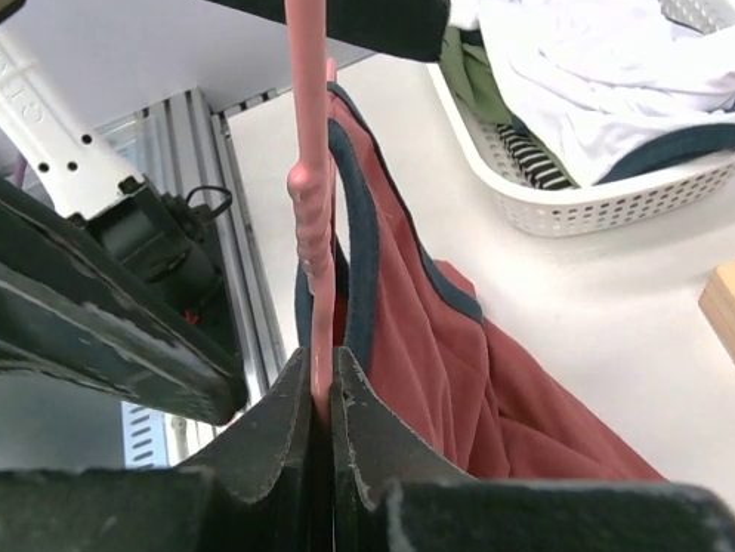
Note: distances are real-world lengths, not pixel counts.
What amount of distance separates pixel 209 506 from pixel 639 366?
44.6cm

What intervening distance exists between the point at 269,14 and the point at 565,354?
37.7cm

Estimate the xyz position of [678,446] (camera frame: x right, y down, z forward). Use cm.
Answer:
(20.6, 11.3, 39.1)

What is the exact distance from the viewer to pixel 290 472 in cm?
7.4

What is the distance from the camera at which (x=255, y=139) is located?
65.7 centimetres

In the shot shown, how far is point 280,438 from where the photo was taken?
88 millimetres

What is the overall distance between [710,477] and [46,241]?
42.8 centimetres

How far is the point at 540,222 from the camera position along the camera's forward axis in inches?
18.41

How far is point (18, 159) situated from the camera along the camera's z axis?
2.353 ft

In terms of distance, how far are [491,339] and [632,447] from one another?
4.62 inches

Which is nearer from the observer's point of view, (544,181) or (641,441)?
(641,441)

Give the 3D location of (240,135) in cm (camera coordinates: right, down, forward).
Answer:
(-14.8, -16.3, 66.7)

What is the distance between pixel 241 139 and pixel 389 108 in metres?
0.17

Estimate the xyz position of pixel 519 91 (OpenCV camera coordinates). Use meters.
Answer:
(0.129, -0.157, 0.498)

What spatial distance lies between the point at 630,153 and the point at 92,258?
1.380 feet

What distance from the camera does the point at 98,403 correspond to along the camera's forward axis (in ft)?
1.69

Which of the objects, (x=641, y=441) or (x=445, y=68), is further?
(x=445, y=68)

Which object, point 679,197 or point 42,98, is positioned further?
point 679,197

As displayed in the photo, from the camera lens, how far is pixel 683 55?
38.1 cm

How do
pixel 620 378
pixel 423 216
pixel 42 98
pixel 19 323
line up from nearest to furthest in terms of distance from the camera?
1. pixel 19 323
2. pixel 42 98
3. pixel 620 378
4. pixel 423 216

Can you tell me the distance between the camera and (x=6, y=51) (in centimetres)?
36.8

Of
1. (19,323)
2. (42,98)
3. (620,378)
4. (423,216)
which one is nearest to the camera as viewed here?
(19,323)

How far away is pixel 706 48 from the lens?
0.38 meters
